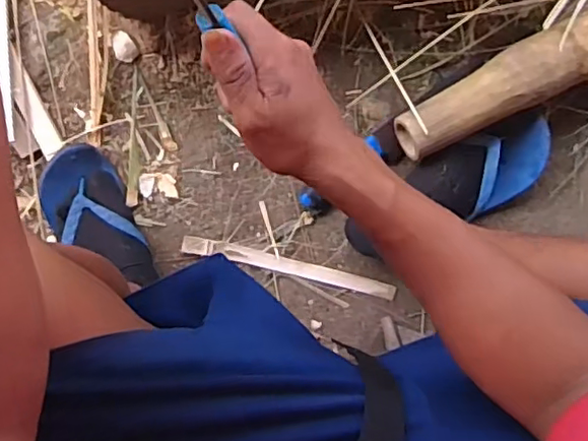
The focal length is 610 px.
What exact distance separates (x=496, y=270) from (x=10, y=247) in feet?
0.984

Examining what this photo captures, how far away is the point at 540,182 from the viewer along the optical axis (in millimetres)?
858

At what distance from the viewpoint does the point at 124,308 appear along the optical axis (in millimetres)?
441

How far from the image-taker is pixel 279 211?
2.646ft

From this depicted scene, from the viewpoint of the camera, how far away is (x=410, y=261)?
41.6cm

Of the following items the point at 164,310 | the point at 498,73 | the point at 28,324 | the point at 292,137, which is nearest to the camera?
the point at 28,324

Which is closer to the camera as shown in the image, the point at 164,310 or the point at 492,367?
the point at 492,367

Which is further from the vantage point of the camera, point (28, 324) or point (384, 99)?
point (384, 99)

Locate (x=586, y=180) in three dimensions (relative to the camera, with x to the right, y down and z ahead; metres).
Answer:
(0.404, -0.056, 0.861)

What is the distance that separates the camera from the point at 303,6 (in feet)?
2.522

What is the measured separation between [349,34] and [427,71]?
0.114 m

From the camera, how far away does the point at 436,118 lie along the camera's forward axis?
0.727 m

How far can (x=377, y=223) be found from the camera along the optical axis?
0.409 meters

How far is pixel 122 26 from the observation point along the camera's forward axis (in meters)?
0.750

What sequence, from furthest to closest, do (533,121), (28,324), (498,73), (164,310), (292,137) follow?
(533,121) > (498,73) > (164,310) > (292,137) > (28,324)

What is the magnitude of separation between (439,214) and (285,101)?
0.129 metres

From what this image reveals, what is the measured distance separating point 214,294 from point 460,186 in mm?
385

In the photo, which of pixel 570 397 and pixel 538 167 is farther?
pixel 538 167

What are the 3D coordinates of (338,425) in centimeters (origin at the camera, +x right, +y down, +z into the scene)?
(3.3, 15.0, 44.9)

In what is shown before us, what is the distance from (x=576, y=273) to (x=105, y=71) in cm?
57.7

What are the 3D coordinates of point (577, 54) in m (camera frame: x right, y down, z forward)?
(0.342, -0.201, 0.752)

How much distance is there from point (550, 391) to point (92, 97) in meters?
0.608

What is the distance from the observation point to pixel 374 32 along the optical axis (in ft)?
2.529
